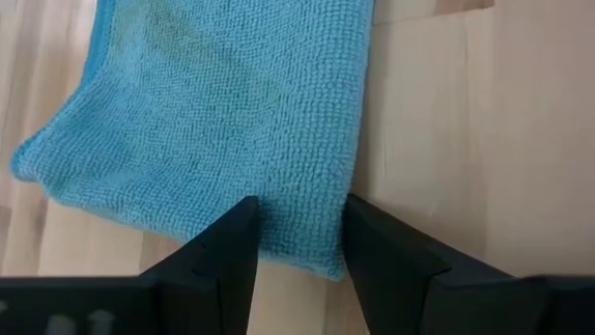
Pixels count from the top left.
How far must I translate sideways so my jaws align with the towel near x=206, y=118 in cm? Use signs: + is left.
3.2

How far should the fingers shift up or down, in the wrist frame, to be in line with the towel in cm? Use signs: + is down.
-2.4

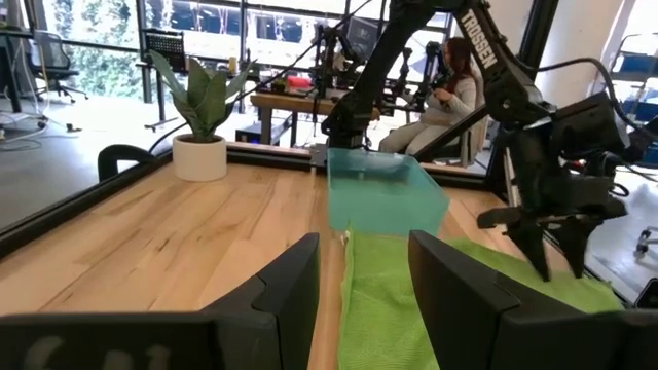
How far must I translate sideways so my jaws align with the green towel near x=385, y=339 in cm? Use signs: + is left.
-3.9

How far should the fingers shift up or down, in the wrist frame, to be in line with the green towel in cm? Use signs: + is down.
18.1

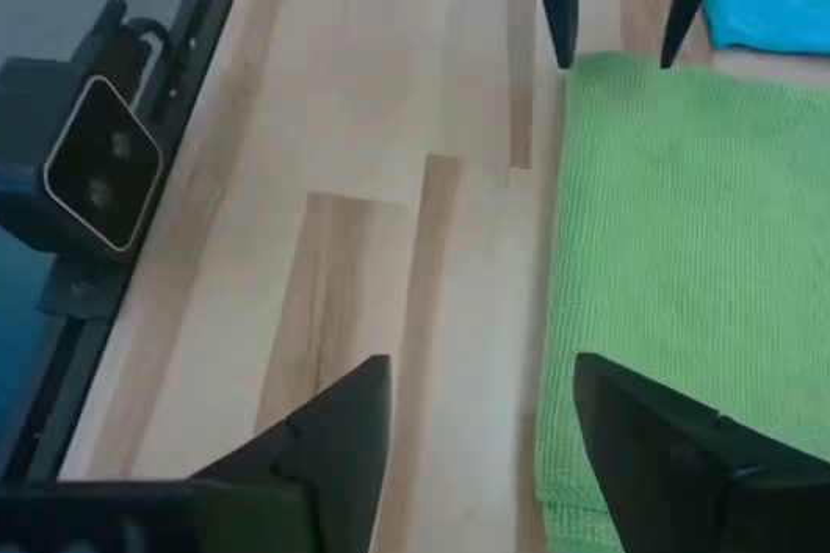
How far must I translate sideways so my jaws align with the green towel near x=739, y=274 in cm? Positive means left.
-11.1

